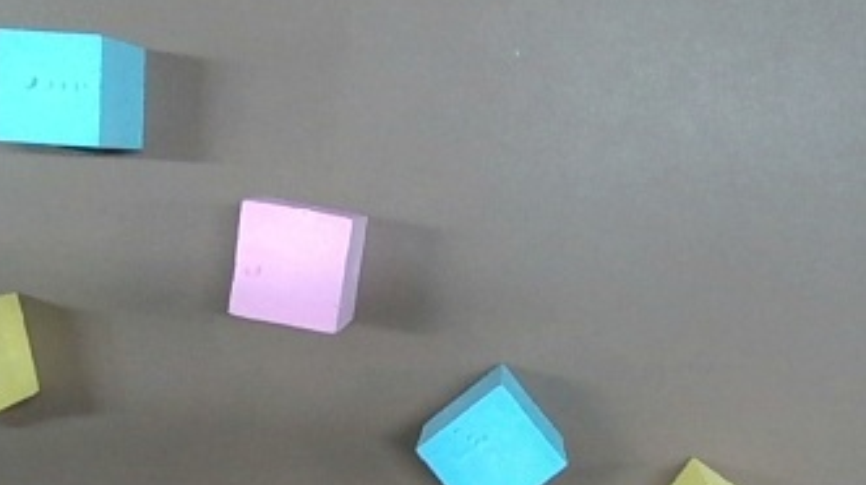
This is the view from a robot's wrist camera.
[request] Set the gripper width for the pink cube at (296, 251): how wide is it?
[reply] 6.4 centimetres
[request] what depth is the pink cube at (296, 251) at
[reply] 53.8 centimetres
